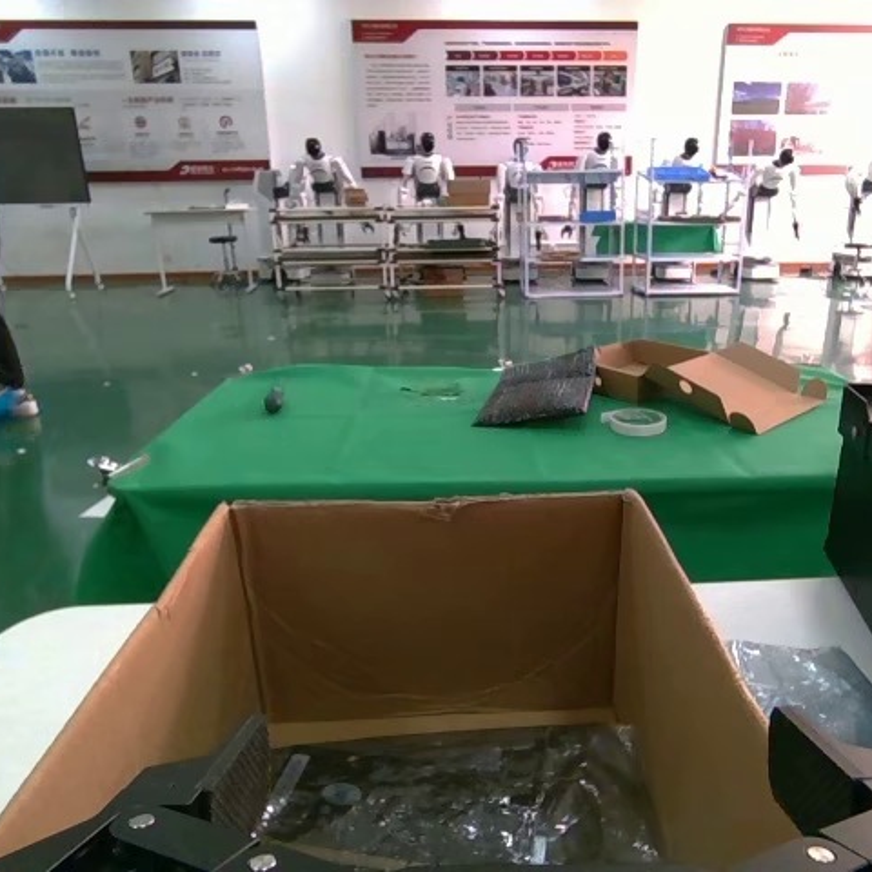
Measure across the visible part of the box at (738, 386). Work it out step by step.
Actual span ≈ 41.4 cm
Opposite edges: (598, 350), (816, 406)
Span in pixels = √((816 − 598)² + (406 − 350)²) = 225 px
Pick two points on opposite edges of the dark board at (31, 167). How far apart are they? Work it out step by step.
Actual span ≈ 80.5 cm
Opposite edges: (30, 108), (32, 203)
Span in pixels = √((32 − 30)² + (203 − 108)²) = 95 px
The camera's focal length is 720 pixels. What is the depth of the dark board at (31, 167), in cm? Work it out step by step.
Depth = focal length × actual span / span in pixels = 720 × 80.5 / 95 = 610.1 cm
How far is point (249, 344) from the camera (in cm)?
543.8
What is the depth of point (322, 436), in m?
1.07
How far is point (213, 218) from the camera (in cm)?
758.1
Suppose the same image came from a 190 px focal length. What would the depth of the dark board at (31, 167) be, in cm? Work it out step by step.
Depth = focal length × actual span / span in pixels = 190 × 80.5 / 95 = 161.0 cm
